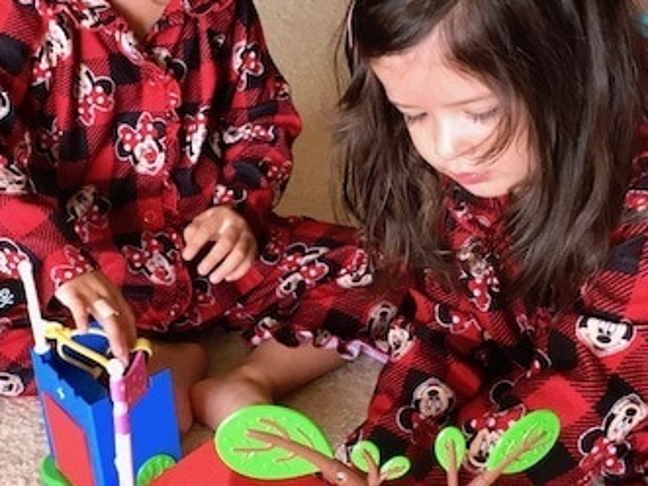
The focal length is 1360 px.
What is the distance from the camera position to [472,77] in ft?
2.56

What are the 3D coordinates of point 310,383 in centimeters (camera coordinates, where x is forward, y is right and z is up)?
(107, -1, -11)

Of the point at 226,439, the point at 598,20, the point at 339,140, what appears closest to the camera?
the point at 226,439

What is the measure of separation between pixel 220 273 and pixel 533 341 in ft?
0.78

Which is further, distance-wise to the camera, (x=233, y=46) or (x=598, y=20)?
(x=233, y=46)

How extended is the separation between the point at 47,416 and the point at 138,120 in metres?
0.25

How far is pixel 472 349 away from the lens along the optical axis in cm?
100

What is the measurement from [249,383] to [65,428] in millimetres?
161

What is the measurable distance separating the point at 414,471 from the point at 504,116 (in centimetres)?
25

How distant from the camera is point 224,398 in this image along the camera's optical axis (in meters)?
1.00

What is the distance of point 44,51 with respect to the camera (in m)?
1.02

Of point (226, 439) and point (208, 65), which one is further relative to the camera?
point (208, 65)

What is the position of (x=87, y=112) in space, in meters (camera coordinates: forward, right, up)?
(1.05, -0.18, 0.10)

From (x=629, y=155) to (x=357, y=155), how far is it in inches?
7.6

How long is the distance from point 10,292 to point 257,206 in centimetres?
21

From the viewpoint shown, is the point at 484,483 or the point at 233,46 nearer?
the point at 484,483

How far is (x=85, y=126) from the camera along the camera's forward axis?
1.05 m

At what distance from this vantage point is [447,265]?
38.1 inches

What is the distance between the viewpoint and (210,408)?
1.01m

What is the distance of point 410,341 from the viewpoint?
1003mm

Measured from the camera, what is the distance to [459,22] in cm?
77

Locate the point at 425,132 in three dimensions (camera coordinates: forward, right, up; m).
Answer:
(0.81, 0.06, 0.07)

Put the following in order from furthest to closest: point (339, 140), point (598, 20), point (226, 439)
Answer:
point (339, 140), point (598, 20), point (226, 439)
